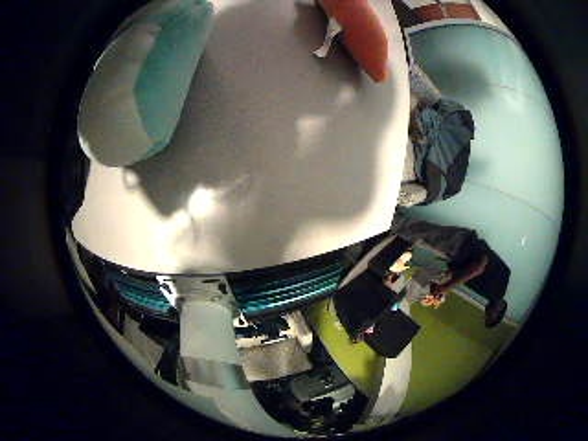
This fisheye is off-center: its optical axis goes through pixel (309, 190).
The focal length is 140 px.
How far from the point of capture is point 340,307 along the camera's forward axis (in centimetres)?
66.0

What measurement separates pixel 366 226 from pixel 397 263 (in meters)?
0.837

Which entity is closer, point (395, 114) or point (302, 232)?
point (302, 232)

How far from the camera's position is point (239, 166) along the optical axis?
0.113 meters

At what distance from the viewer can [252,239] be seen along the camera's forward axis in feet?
0.446

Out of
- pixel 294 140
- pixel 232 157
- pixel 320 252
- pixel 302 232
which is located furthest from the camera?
pixel 320 252

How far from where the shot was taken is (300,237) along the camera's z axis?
0.163m

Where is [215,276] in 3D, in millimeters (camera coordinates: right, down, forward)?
(-144, 134, 156)

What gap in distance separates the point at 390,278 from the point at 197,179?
3.619ft

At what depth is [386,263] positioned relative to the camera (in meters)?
0.730

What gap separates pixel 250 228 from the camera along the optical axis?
0.434 ft

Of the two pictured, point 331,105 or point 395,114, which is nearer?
point 331,105

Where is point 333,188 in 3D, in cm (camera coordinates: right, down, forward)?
(2.7, 0.1, 16.6)

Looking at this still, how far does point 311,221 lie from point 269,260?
0.071 m

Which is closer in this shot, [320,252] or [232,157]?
[232,157]

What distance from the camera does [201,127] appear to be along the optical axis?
90 mm

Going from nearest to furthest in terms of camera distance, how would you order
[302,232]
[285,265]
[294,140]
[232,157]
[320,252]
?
[232,157] < [294,140] < [302,232] < [320,252] < [285,265]

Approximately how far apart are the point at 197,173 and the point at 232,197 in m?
0.039

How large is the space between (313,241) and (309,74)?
0.197 metres

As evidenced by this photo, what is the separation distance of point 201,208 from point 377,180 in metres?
0.229

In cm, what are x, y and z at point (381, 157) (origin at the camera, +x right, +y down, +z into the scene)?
(10.6, -4.6, 19.2)

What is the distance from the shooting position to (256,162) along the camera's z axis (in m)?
0.120

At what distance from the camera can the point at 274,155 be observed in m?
0.125
